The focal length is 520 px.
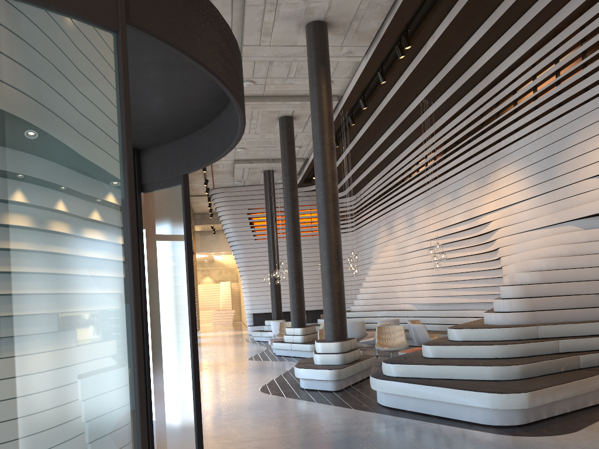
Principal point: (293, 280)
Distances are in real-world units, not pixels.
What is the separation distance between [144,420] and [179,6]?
5.16 ft

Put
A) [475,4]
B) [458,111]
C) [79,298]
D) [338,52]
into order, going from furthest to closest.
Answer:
1. [458,111]
2. [338,52]
3. [475,4]
4. [79,298]

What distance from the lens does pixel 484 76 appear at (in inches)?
383

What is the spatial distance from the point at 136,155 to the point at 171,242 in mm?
771

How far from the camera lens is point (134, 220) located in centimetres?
172

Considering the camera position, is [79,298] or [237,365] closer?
[79,298]

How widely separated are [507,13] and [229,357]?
379 inches

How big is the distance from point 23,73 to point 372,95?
37.4ft

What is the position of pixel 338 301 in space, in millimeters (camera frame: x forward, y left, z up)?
(8382, -739, -343)

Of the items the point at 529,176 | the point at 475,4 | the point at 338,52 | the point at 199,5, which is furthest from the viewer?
the point at 338,52

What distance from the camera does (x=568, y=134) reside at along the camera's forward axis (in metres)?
7.62

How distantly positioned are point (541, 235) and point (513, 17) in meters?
3.43

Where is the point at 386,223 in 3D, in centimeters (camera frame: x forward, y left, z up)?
(1623, -294, 180)

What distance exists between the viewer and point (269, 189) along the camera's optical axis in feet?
59.7

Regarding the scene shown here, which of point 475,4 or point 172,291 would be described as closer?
point 172,291

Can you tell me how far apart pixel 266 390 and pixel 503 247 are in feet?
16.7

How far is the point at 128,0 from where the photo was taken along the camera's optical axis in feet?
5.92

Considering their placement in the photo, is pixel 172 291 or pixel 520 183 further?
pixel 520 183

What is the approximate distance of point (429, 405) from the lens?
19.5ft

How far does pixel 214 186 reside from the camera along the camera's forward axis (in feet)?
68.6

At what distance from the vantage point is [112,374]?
64.8 inches

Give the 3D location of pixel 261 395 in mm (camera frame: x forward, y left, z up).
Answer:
(7839, 482, -1753)

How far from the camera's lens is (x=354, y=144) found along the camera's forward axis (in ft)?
49.0
